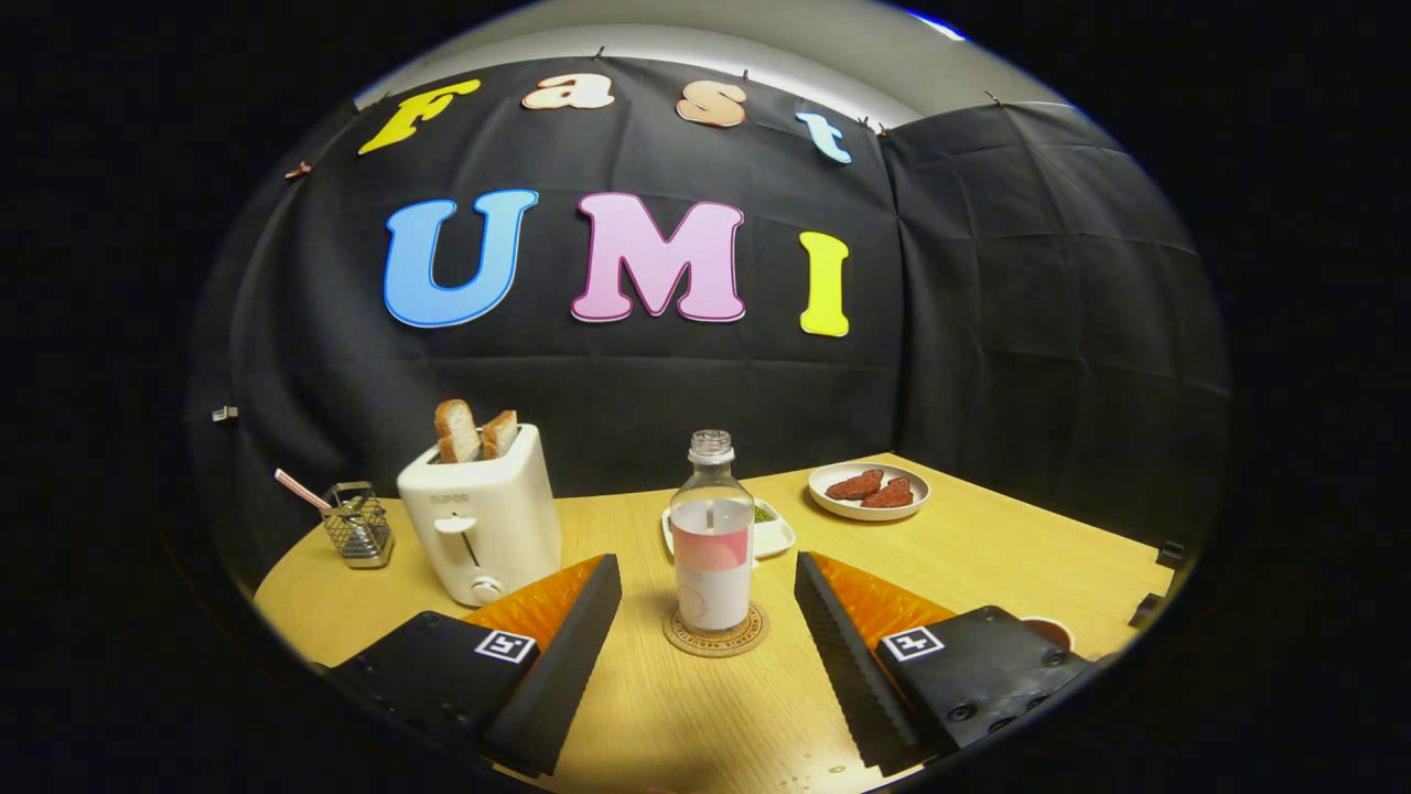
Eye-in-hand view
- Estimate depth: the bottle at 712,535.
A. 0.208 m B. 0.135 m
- A
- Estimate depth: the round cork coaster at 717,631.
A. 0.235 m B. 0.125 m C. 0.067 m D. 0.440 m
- A
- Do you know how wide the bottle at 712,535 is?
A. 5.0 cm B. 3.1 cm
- A
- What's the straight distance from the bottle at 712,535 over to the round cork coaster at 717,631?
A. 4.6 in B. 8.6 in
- A
